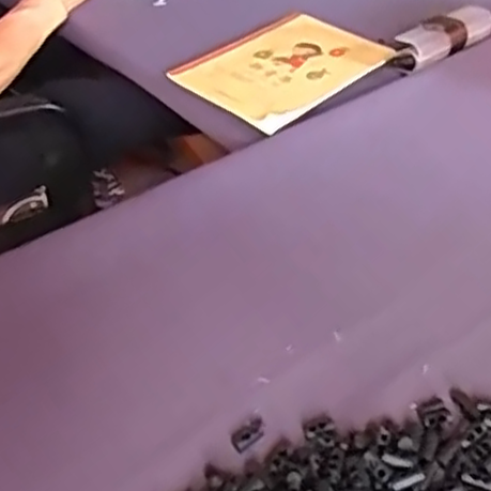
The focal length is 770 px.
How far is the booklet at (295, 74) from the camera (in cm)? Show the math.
Opposite edges: (166, 74), (396, 52)
Real size ~ 24.5 cm
Size in pixels = sqrt((396 - 166)**2 + (74 - 52)**2) = 231 px
Depth = focal length * real size / size in pixels = 770 * 24.5 / 231 = 81.7 cm
